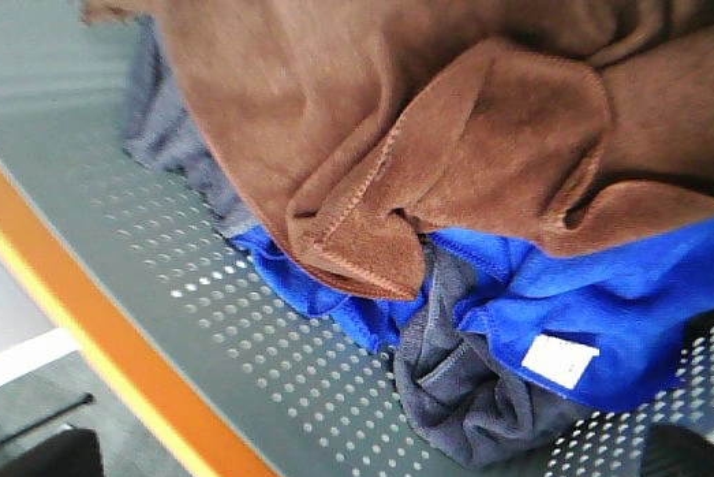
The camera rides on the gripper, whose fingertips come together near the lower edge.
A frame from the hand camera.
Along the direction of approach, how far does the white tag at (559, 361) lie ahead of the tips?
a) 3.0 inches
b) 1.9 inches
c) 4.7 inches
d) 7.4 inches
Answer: d)
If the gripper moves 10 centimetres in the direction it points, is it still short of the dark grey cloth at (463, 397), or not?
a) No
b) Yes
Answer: b)
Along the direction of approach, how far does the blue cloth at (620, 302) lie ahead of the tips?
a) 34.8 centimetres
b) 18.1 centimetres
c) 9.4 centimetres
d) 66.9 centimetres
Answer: b)
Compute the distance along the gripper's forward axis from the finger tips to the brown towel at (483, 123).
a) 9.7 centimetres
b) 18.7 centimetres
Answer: b)
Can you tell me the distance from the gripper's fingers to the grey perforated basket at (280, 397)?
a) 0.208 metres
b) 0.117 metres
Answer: a)
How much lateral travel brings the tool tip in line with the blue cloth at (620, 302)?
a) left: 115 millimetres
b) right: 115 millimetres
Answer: b)
